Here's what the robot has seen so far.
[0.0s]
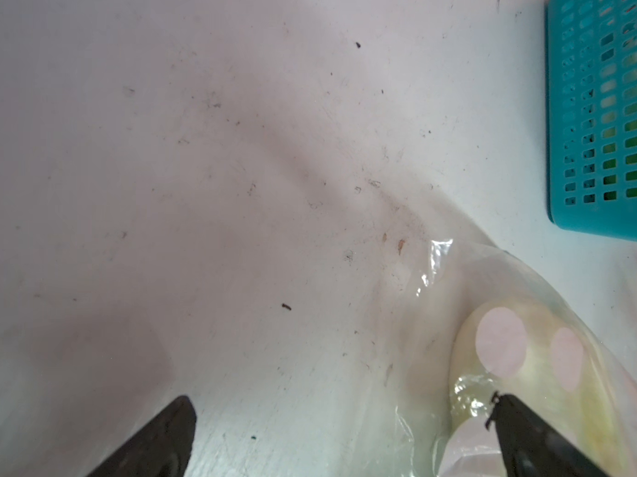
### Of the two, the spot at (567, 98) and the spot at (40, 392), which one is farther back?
Probably the spot at (567, 98).

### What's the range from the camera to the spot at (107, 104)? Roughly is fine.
103 mm from the camera.

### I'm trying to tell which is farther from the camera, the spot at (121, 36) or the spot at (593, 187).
It would be the spot at (593, 187).

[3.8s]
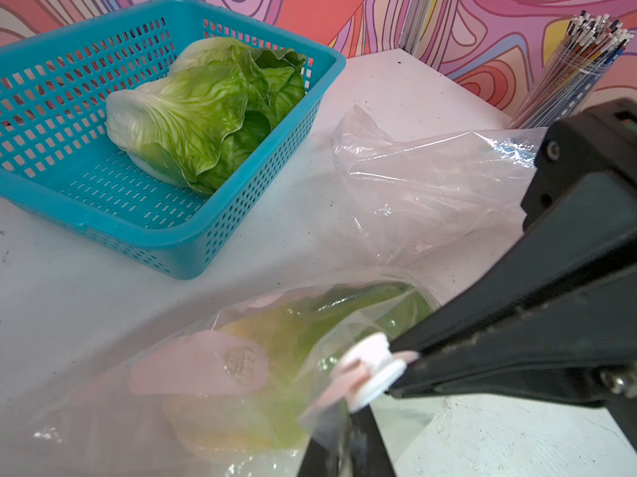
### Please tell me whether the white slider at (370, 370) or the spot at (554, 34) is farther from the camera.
The spot at (554, 34) sits farther back.

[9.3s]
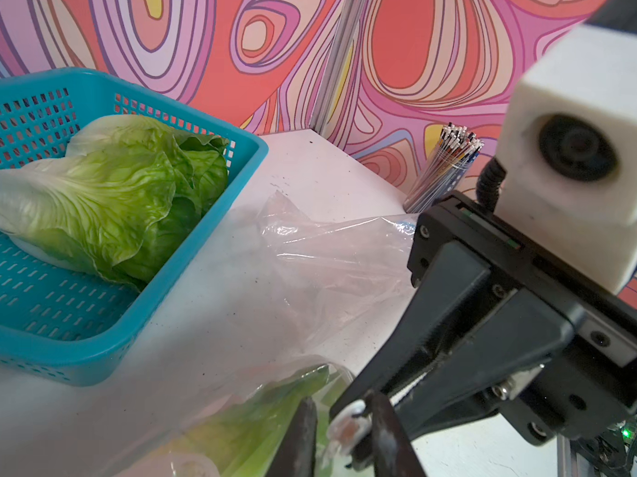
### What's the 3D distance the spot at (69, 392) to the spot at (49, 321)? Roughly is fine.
roughly 68 mm

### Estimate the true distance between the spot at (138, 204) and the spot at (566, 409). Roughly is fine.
I'd say 321 mm.

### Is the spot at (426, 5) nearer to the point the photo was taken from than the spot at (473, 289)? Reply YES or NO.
NO

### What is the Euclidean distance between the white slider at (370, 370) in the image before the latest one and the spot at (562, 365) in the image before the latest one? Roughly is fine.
~49 mm

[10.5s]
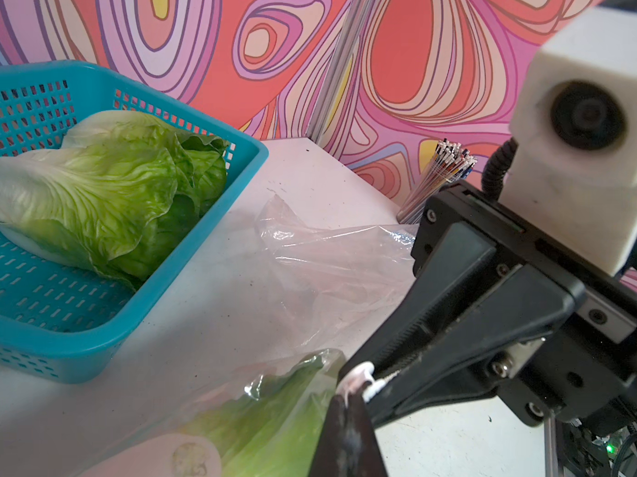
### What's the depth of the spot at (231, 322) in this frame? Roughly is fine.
It's roughly 345 mm from the lens.

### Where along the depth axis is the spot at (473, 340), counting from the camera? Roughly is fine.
The depth is 103 mm.

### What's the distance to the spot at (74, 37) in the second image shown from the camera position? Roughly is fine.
About 341 mm.

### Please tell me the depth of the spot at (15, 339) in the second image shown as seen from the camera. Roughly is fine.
Around 255 mm.

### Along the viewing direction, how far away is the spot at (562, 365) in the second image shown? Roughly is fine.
That's 74 mm.

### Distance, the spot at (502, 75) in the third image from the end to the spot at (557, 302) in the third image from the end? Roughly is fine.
Roughly 757 mm in a straight line.

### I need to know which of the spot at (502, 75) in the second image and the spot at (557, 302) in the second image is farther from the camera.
It's the spot at (502, 75) in the second image.

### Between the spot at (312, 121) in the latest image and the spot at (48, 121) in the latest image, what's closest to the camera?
Going with the spot at (48, 121) in the latest image.

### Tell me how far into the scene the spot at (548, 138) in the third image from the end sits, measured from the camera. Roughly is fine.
Depth: 104 mm.

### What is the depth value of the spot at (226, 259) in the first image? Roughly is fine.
About 120 mm.

